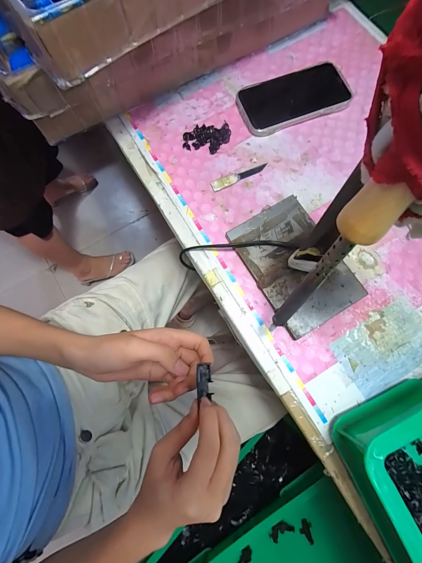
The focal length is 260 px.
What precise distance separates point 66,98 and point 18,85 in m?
0.044

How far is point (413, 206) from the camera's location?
0.112 metres

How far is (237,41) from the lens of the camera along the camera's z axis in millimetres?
370

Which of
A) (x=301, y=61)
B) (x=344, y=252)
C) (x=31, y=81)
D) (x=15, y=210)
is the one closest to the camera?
(x=344, y=252)

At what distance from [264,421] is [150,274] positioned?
371mm

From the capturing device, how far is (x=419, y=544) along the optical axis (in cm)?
18.1

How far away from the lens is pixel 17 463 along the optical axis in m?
0.304

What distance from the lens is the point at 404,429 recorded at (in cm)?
18.8

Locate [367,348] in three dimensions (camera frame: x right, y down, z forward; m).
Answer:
(0.176, 0.075, 0.283)

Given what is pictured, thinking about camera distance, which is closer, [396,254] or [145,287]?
[396,254]

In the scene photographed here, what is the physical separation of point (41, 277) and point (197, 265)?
107.3 centimetres

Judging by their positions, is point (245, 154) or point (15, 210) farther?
point (15, 210)

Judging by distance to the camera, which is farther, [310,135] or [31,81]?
[310,135]

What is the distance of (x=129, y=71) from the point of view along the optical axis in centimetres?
32.0

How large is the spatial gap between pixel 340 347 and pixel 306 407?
0.075 m

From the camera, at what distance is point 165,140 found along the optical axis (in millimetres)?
362

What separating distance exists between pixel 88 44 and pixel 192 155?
5.96 inches

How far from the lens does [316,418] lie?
26.9 cm

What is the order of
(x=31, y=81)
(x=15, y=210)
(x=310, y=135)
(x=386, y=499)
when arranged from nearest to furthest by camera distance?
1. (x=386, y=499)
2. (x=31, y=81)
3. (x=310, y=135)
4. (x=15, y=210)

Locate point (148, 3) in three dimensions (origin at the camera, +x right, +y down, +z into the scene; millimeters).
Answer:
(-58, -257, 242)

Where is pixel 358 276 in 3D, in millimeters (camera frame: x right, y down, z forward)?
(177, -7, 304)

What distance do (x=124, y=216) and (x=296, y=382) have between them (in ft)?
3.521

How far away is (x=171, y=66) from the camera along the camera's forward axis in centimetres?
35.0
